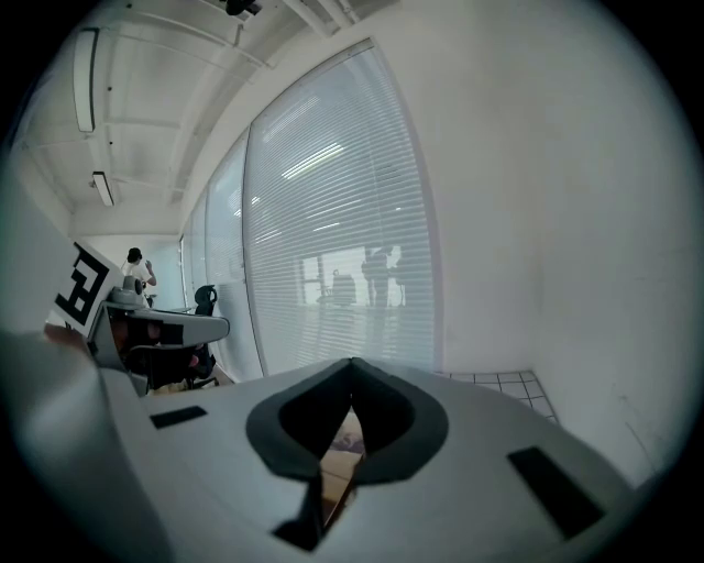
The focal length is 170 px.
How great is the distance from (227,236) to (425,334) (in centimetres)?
142.9

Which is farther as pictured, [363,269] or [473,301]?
[363,269]

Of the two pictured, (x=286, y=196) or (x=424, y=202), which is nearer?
(x=424, y=202)

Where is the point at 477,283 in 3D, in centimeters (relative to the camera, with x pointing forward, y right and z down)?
(36.6, 32.2, 1.2)

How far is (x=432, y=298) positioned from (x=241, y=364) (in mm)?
1554

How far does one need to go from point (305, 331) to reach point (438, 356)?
550 mm

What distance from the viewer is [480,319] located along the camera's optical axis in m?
0.366

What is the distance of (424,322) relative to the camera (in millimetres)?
461

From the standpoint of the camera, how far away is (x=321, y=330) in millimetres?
669

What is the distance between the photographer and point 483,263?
35.5cm

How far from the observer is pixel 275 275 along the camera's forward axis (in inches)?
31.35

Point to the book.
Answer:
(344, 448)

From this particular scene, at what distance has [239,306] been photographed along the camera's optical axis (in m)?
1.050

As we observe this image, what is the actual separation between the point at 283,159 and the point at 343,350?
0.952 metres

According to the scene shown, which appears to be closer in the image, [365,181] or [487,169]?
[487,169]

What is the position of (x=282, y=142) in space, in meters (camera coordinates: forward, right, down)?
(0.712, -0.380, -0.742)

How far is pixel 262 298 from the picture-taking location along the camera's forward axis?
0.882 meters

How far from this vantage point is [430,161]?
0.392 metres
